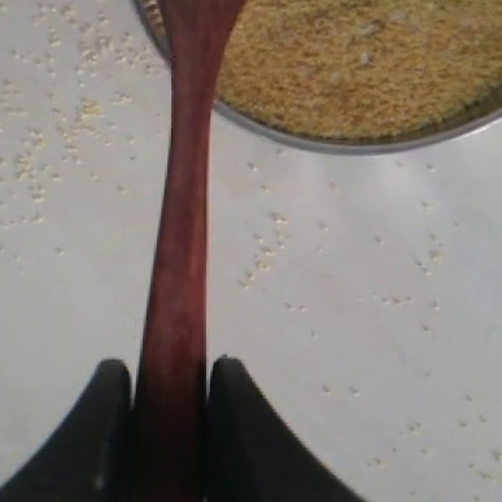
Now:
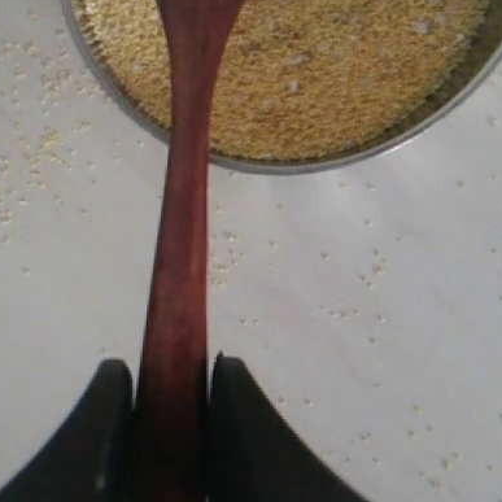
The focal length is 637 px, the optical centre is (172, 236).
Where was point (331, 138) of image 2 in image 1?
[406, 115]
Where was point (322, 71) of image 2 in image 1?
[395, 43]
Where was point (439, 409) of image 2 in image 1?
[493, 400]
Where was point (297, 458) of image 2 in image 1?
on the gripper
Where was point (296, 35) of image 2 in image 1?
[367, 2]
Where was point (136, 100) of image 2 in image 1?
hidden
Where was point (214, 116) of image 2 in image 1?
[277, 90]
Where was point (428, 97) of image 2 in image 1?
out of view
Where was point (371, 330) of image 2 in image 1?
[425, 318]
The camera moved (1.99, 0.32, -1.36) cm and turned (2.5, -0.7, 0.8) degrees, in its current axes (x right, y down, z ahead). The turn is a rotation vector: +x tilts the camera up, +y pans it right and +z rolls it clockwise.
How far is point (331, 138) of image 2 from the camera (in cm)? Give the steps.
Same point in image 1: (406, 115)
Lens distortion: small
Corrected for the turn = (406, 115) rotated by (-2.5, 0.7, -0.8) degrees = (412, 140)
Disparity in x = 412 − 331 = 81 px
Pixels from centre = 412 − 172 = 240 px
Depth = (focal length × move right − pixels from centre × move ahead) / disparity = (637 × 1.99 − 240 × (-1.36)) / 81 = (1267.63 − (-326.4)) / 81 = 1594.03 / 81 = 19.7 cm
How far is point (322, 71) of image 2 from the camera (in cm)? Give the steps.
Same point in image 1: (395, 43)
Lens distortion: small
Corrected for the turn = (395, 43) rotated by (-2.5, 0.7, -0.8) degrees = (398, 69)
Disparity in x = 398 − 322 = 76 px
Pixels from centre = 398 − 172 = 226 px
Depth = (focal length × move right − pixels from centre × move ahead) / disparity = (637 × 1.99 − 226 × (-1.36)) / 76 = (1267.63 − (-307.36)) / 76 = 1574.99 / 76 = 20.7 cm
